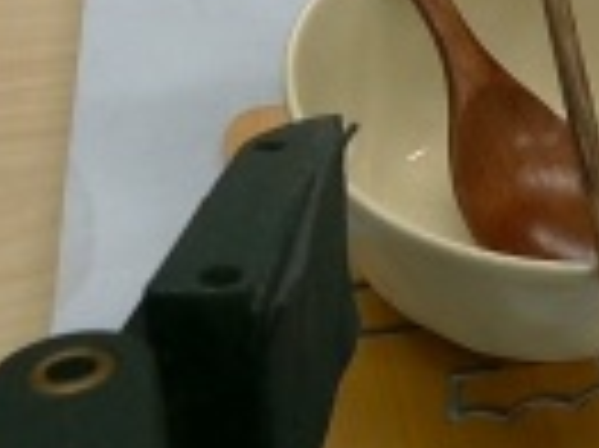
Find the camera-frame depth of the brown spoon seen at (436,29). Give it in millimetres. About 245mm from the camera.
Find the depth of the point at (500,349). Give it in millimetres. About 216mm from the camera.
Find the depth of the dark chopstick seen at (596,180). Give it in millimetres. About 186mm from the camera.
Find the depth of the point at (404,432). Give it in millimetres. About 236mm from the camera.
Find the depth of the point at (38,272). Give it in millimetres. About 307mm from the camera.
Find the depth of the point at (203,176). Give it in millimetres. About 300mm from the camera.
